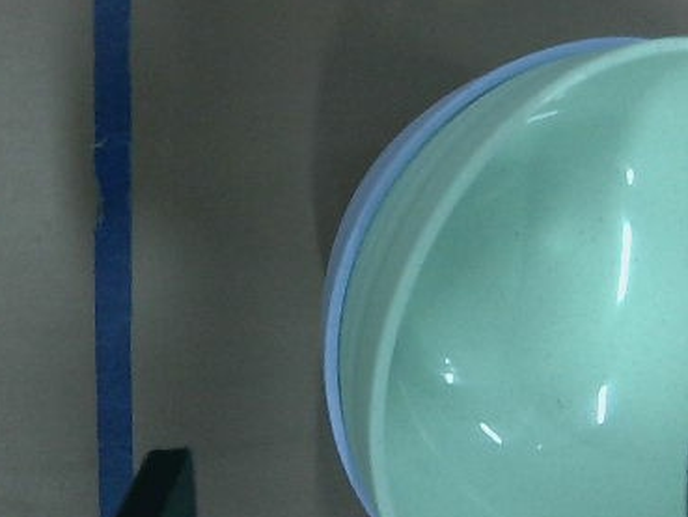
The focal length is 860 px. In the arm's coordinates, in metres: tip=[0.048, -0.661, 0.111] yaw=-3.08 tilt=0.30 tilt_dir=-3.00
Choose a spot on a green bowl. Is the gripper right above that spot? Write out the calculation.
Green bowl: at (610, 273)
Where the gripper would land: (303, 316)
Error right in the image ≈ 0.096 m
Error up in the image ≈ 0.009 m
Image right, in the arm's axes = (cos(yaw), sin(yaw)) = (cos(-3.08), sin(-3.08)) = (-0.998, -0.062)
Image up, in the arm's axes = (-sin(yaw), cos(yaw)) = (0.062, -0.998)
Move = error right × image right + error up × image up = 0.096 × (-0.998, -0.062) + 0.009 × (0.062, -0.998) = (-0.095, -0.015) m
Target = tip + move = (0.048, -0.661) + (-0.095, -0.015) = (-0.047, -0.676) m
Distance to move = √((-0.095)² + (-0.015)²) = 0.096 m
Lined up (within 0.02 m)? 0.096 ≥ 0.02, so no
